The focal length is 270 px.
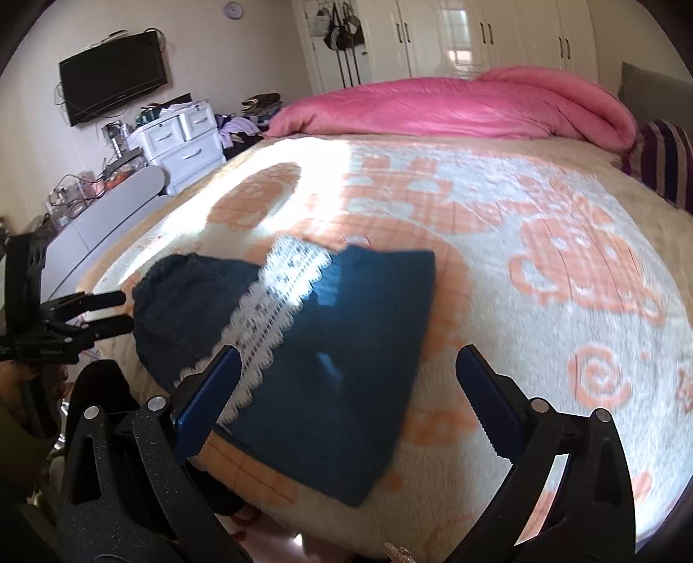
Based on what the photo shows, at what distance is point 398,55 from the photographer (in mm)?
1849

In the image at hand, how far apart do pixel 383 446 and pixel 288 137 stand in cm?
111.4

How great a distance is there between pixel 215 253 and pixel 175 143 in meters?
1.384

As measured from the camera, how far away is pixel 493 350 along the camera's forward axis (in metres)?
0.194

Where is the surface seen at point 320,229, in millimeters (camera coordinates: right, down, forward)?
(-39, -66, 385)

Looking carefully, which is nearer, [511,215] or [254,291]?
[254,291]

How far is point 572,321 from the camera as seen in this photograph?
187 mm

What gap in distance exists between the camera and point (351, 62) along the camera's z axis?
2.435m

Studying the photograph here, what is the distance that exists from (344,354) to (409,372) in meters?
0.055

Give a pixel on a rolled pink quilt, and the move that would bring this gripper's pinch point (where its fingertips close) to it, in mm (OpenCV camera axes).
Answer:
[455, 108], offset (335, -554, 533)

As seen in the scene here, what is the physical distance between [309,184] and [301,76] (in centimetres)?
303.9

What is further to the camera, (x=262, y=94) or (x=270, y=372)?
(x=262, y=94)

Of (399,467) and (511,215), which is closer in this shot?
(399,467)

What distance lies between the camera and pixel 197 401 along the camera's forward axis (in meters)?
0.067

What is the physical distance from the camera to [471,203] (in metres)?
0.375

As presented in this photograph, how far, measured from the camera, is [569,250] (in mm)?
255

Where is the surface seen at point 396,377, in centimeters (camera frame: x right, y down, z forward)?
(3.7, 7.7, 18.8)

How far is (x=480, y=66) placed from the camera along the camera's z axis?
1632 mm
